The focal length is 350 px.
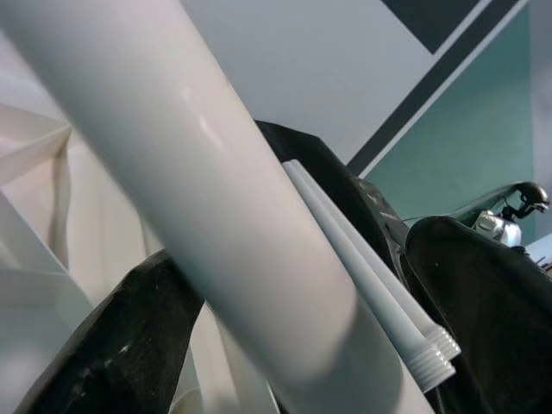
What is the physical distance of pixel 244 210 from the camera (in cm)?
6.7

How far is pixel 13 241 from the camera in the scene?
234 mm

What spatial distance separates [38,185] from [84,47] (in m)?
0.286

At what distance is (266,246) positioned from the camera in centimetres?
6.9

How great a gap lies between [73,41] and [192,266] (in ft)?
0.152

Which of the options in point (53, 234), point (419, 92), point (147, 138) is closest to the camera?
point (147, 138)

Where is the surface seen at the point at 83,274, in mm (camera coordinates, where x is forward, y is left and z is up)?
(253, 144, -51)

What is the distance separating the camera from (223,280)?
0.070m

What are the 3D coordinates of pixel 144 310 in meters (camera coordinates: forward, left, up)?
(0.065, 0.025, -0.020)

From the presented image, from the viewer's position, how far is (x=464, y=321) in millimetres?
78

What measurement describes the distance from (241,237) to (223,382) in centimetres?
21.7

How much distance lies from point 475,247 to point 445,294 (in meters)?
0.014

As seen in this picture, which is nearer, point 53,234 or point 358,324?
point 358,324

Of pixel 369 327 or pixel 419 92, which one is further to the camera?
pixel 419 92

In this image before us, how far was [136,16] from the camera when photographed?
0.062m

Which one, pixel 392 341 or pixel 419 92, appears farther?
pixel 419 92

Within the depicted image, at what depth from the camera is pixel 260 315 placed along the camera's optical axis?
71mm

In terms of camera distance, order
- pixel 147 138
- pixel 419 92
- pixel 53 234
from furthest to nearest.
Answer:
pixel 419 92 > pixel 53 234 > pixel 147 138

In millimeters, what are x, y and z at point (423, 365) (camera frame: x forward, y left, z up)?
(72, -29, -33)

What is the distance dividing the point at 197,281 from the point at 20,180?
287 mm

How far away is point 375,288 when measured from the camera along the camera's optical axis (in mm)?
80

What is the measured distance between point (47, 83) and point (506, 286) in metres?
0.096

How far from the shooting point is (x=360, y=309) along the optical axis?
78 millimetres
